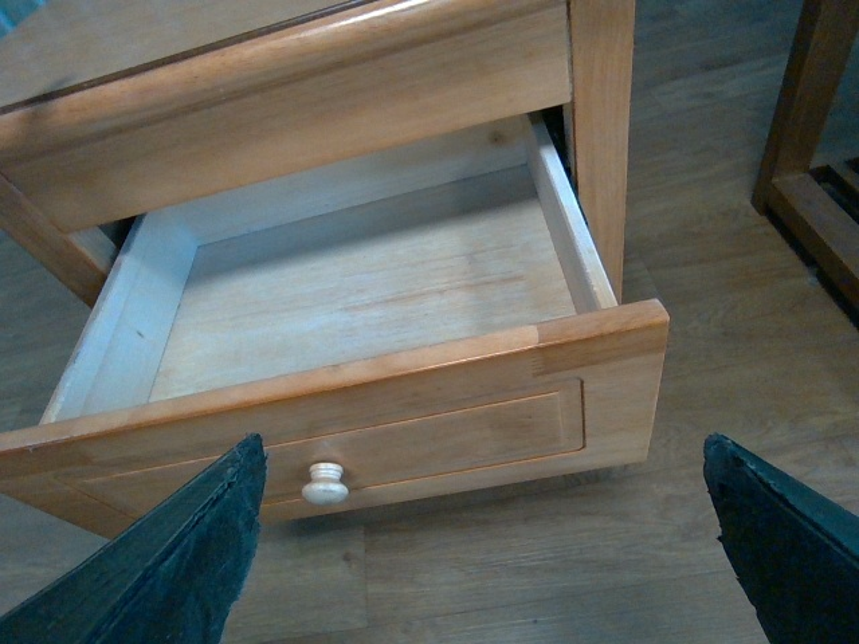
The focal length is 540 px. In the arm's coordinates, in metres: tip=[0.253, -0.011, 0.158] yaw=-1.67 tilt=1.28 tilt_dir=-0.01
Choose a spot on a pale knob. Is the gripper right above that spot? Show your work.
Pale knob: at (325, 485)
Spot straight below the gripper: below the image
Error right in the image: about -0.107 m
Error up in the image: about 0.077 m
Image right, in the arm's axes = (cos(yaw), sin(yaw)) = (cos(-1.67), sin(-1.67)) = (-0.099, -0.995)
Image up, in the arm's axes = (-sin(yaw), cos(yaw)) = (0.995, -0.099)
Move = error right * image right + error up * image up = -0.107 * (-0.099, -0.995) + 0.077 * (0.995, -0.099) = (0.087, 0.099) m
Goal = tip + move = (0.253, -0.011) + (0.087, 0.099) = (0.340, 0.088) m
Distance to move = sqrt(0.087^2 + 0.099^2) = 0.132 m
Lined up (within 0.02 m)? 0.132 >= 0.02, so no
